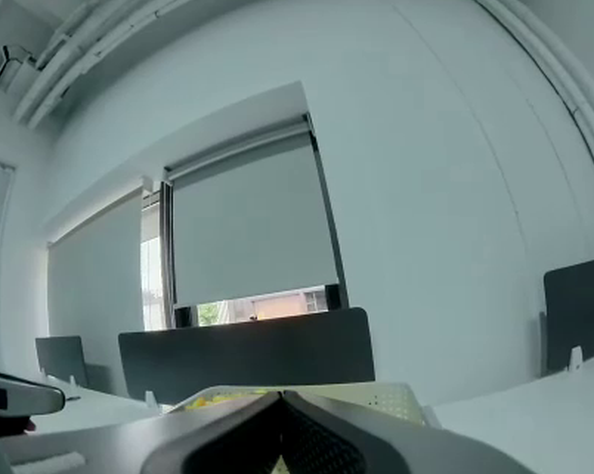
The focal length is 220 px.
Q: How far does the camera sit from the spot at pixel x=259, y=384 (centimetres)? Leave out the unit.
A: 43.2
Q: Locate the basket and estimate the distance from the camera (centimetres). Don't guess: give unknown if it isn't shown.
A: x=392, y=399, 25.4 centimetres
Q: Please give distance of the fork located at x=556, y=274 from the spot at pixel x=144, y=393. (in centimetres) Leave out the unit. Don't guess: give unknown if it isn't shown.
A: unknown
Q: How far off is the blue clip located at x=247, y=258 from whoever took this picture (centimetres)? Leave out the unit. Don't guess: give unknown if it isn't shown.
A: unknown
